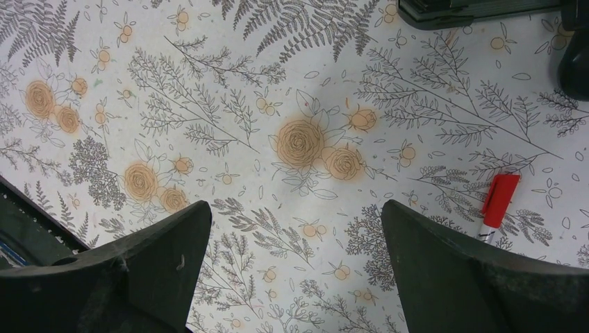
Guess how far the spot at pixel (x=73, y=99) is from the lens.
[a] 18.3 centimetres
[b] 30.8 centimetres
b
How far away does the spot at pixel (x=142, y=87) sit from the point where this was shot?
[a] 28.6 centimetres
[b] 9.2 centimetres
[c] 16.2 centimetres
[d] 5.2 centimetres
a
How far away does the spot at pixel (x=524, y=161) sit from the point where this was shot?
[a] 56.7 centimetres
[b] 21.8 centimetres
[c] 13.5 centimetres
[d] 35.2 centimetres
b
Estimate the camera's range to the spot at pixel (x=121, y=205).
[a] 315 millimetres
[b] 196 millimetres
a
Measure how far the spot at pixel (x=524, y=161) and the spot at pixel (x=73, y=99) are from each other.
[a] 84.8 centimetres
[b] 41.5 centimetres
b
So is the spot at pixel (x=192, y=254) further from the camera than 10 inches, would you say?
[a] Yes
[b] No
b
